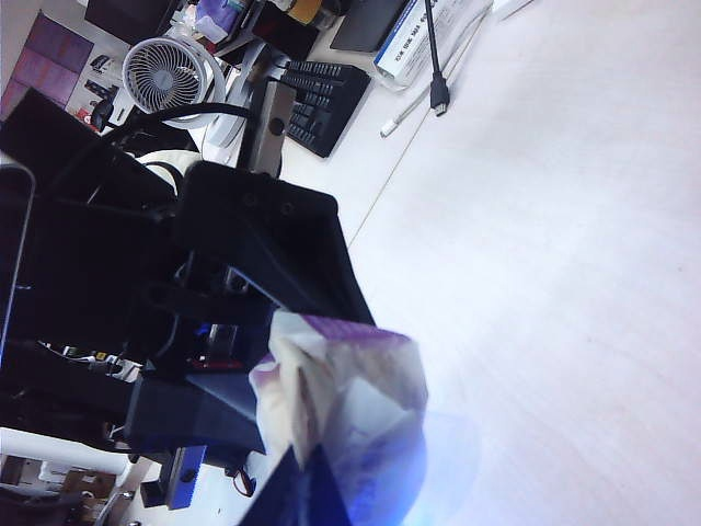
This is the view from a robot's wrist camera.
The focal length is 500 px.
**Report the depth value at the surface at (163, 402).**
18.1 cm.

**Tell me the distance from the viewpoint to the surface at (638, 478).**
24.5 cm.

**The surface at (500, 263) and the surface at (673, 187): which is further from the camera?**
The surface at (500, 263).

**What distance separates the surface at (500, 263) from the surface at (163, 402)?**
26.8 cm.

